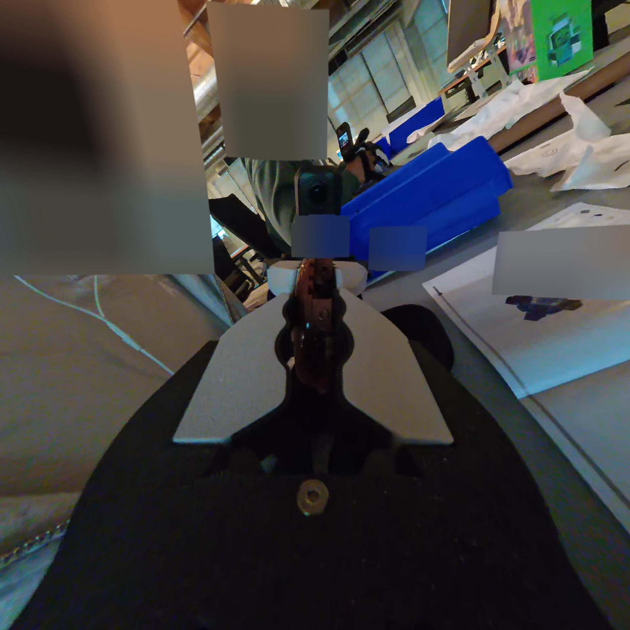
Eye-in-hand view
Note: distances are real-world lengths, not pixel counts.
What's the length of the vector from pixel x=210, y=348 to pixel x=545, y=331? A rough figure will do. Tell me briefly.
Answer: Close to 22 centimeters.
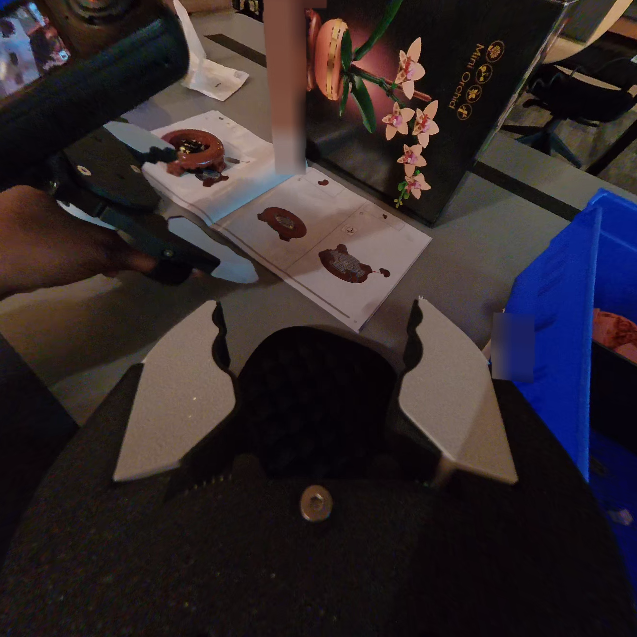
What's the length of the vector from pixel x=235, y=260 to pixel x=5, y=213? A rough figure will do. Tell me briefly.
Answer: Close to 13 centimeters.
